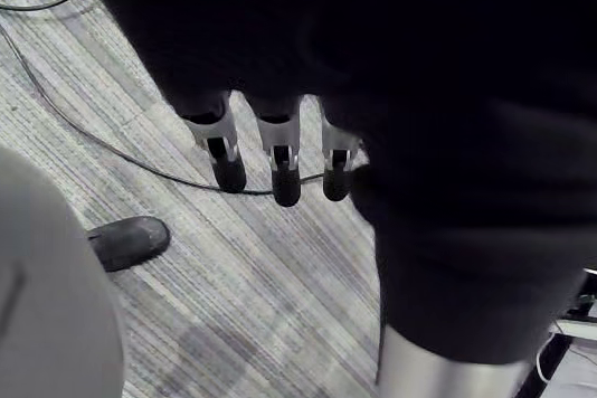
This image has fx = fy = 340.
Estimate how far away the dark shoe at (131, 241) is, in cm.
52.5
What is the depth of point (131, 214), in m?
0.54
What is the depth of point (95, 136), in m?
0.52
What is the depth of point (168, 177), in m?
0.56
